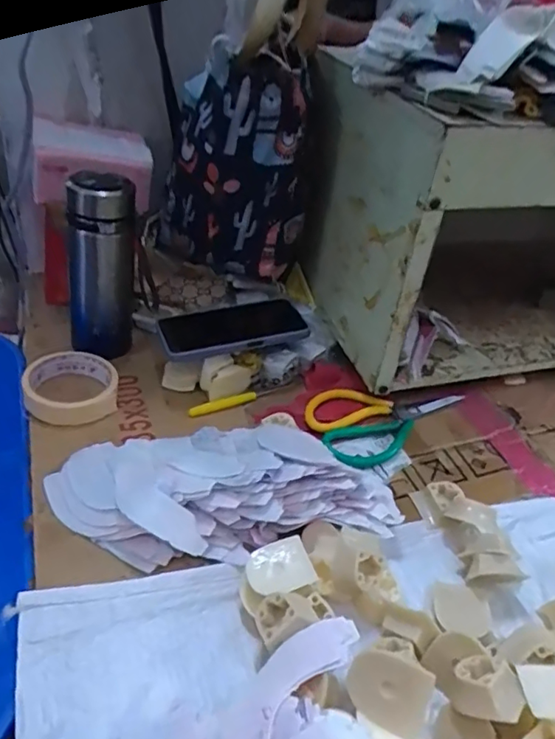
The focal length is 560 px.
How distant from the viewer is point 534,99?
46.9cm

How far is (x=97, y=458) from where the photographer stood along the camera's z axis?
1.673ft

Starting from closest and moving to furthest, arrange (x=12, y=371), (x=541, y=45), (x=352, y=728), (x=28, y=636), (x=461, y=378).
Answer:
1. (x=352, y=728)
2. (x=28, y=636)
3. (x=541, y=45)
4. (x=461, y=378)
5. (x=12, y=371)

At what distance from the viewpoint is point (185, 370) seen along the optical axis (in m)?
0.618

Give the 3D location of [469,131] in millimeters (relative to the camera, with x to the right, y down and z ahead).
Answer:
(152, -188, 442)

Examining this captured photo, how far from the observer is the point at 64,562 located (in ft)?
1.478

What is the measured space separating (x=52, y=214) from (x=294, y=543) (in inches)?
19.14

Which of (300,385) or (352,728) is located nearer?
(352,728)

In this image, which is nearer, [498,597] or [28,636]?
[28,636]

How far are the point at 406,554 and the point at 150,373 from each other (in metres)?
0.353

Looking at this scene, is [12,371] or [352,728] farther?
[12,371]

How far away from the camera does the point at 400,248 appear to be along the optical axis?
0.515m

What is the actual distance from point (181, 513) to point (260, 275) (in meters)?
0.320

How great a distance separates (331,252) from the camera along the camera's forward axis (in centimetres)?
68.9

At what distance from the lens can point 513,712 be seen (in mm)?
339

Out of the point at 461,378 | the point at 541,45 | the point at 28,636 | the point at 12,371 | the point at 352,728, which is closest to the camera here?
the point at 352,728

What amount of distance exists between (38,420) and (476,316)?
0.539m

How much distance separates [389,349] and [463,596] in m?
0.239

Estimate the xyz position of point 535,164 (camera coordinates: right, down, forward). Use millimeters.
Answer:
(222, -177, 481)

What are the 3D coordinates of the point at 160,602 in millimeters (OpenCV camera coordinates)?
(-90, 179, 430)

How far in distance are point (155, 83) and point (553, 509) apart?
84.0cm

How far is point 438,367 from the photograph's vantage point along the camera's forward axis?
632mm

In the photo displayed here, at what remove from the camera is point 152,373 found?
669 millimetres
